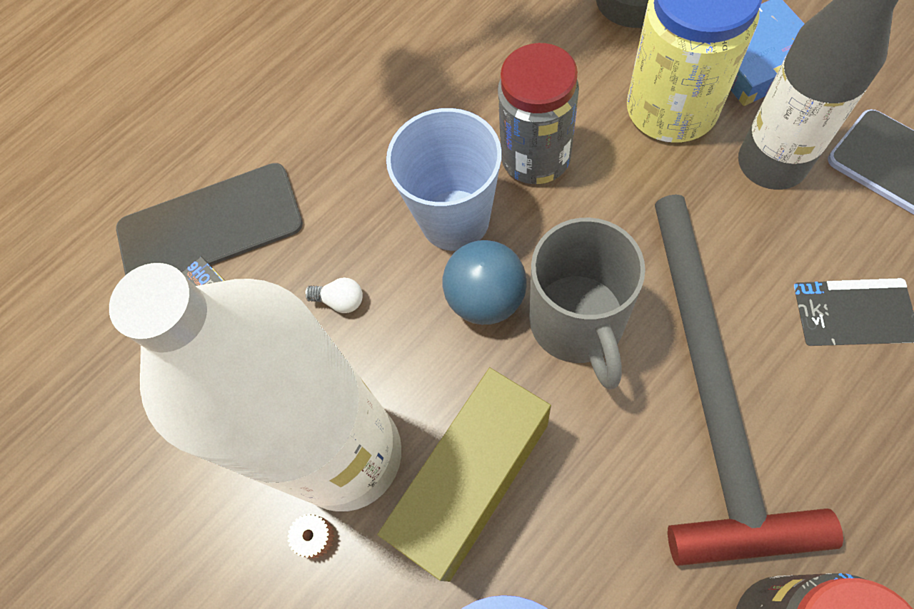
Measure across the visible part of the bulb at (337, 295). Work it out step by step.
True size ≈ 4.8 cm
Endpoints: (305, 295), (362, 295)
Size in the image = 362 - 305 = 57 px
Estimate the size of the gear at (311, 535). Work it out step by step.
True size ≈ 3.1 cm
Endpoints: (290, 529), (330, 542)
Size in the image = √((330 - 290)² + (542 - 529)²) = 42 px
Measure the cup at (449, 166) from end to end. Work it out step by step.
True size ≈ 10.6 cm
Endpoints: (419, 115), (486, 229)
Size in the image = √((486 - 419)² + (229 - 115)²) = 132 px
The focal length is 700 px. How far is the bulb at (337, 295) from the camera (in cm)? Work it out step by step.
Distance from the camera = focal length × true size / size in the image = 700 × 4.8 / 57 = 58.9 cm
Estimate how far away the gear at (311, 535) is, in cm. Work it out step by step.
Distance from the camera = focal length × true size / size in the image = 700 × 3.1 / 42 = 51.7 cm
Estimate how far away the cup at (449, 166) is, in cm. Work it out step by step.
Distance from the camera = focal length × true size / size in the image = 700 × 10.6 / 132 = 56.2 cm
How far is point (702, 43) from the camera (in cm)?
51.1
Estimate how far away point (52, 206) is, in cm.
65.3
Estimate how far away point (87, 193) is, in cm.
65.5
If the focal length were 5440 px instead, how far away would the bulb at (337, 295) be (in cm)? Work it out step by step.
Distance from the camera = focal length × true size / size in the image = 5440 × 4.8 / 57 = 458.1 cm
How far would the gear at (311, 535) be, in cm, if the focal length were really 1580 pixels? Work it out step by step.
Distance from the camera = focal length × true size / size in the image = 1580 × 3.1 / 42 = 116.6 cm
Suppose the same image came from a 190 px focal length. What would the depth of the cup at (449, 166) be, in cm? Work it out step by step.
Distance from the camera = focal length × true size / size in the image = 190 × 10.6 / 132 = 15.3 cm
